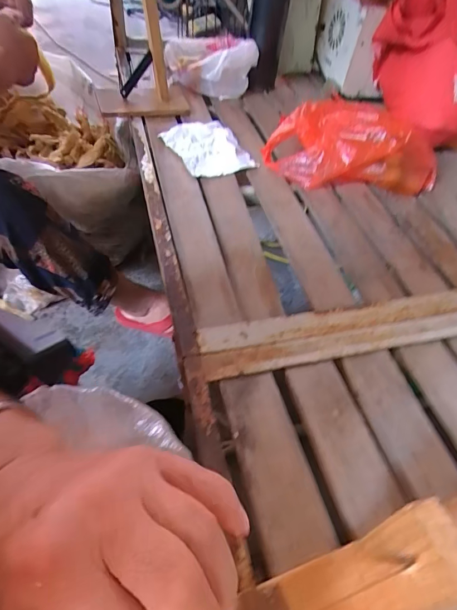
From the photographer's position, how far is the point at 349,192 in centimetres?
62.7

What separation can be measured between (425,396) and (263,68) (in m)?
0.767

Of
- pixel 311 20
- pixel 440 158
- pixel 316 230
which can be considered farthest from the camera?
pixel 311 20

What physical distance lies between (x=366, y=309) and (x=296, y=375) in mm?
143

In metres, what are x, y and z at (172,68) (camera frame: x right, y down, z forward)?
(-0.126, -0.532, 0.820)

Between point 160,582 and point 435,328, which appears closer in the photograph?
point 160,582

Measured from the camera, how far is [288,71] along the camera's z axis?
90.6 cm

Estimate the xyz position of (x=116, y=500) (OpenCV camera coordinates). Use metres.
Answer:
(-0.044, 0.078, 0.144)

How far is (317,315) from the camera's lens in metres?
0.452

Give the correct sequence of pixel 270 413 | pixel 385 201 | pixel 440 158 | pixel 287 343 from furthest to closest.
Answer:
pixel 440 158
pixel 385 201
pixel 287 343
pixel 270 413

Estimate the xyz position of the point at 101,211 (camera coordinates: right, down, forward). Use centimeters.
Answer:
(-24.6, -18.1, 70.4)

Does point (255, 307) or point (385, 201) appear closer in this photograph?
point (255, 307)

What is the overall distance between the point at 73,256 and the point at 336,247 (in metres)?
0.407

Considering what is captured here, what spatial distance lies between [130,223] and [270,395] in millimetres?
512

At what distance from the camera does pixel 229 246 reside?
523 mm

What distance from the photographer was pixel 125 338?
0.816 meters

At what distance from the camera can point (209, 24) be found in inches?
81.45

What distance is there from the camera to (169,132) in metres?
0.659

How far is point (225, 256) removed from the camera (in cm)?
50.5

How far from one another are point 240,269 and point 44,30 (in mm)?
1710

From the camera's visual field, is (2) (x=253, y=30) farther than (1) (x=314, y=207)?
Yes

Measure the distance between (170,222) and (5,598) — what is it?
1.535 feet

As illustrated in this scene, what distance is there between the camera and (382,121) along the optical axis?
1.955 feet
